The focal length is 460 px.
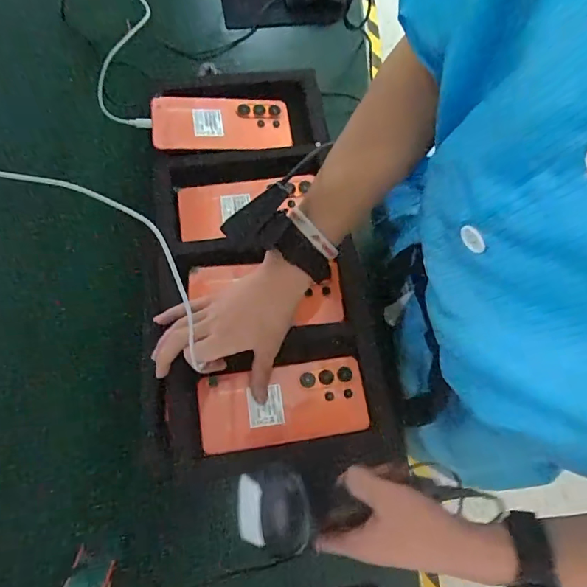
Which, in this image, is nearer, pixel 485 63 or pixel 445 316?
pixel 485 63

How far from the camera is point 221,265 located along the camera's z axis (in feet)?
1.746

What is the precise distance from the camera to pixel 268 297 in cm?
46.3

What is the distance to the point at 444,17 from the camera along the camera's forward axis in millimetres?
297

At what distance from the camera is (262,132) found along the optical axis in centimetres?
59.2

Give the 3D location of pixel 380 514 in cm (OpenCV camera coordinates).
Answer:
(6.9, 17.6, 37.0)

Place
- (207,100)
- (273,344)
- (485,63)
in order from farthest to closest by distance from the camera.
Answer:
(207,100) → (273,344) → (485,63)

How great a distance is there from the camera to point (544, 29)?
239mm

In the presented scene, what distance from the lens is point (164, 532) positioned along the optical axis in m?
0.522

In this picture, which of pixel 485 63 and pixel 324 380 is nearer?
pixel 485 63

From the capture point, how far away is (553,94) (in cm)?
23.3

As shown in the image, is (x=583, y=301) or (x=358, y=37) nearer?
(x=583, y=301)

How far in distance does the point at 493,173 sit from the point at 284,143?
365mm

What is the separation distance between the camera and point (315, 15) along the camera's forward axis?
807mm

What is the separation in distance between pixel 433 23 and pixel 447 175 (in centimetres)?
9.8

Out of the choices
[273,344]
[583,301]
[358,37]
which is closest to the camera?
[583,301]

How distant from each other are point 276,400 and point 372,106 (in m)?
0.296

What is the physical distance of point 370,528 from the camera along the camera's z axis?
0.369 m

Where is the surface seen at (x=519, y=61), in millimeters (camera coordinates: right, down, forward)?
(123, -127, 254)

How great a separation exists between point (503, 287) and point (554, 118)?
101 millimetres

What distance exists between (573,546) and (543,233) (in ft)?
0.840

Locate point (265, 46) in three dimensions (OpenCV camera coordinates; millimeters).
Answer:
(-48, -420, 788)

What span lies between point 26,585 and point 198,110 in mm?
555
